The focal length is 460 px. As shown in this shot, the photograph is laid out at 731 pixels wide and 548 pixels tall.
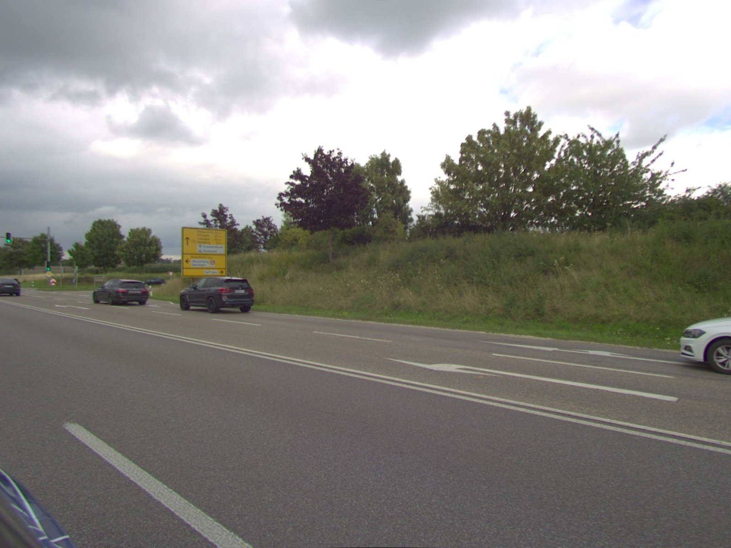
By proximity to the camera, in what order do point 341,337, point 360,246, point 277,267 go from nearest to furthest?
point 341,337
point 360,246
point 277,267

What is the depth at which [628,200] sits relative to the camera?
2254cm

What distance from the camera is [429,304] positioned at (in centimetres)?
2004

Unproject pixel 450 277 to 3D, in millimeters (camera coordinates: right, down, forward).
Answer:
(4003, 148, 21235)

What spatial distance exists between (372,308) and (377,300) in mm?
460

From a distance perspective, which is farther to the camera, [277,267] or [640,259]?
[277,267]

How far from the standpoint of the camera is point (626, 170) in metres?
23.1

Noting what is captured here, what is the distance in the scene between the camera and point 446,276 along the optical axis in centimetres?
2189

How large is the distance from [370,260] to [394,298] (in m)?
5.99

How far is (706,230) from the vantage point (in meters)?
16.2

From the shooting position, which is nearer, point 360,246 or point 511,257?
point 511,257

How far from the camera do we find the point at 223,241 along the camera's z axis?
39053 mm

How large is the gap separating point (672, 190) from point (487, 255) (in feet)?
34.5

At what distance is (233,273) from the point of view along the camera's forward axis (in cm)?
4151

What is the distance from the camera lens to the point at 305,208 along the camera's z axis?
32.1 m

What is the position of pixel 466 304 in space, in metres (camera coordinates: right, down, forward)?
(4.20, 1.23, 18.85)

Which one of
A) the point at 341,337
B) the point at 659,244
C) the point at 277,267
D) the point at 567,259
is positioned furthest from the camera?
the point at 277,267

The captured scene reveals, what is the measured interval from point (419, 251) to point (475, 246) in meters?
3.48

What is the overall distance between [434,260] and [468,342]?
40.4ft

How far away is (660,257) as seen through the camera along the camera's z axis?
16.3 meters

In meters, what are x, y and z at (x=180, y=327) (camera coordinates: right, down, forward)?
(-6.07, 1.70, 15.27)

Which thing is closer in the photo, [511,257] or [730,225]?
[730,225]

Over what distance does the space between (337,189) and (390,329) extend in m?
17.1
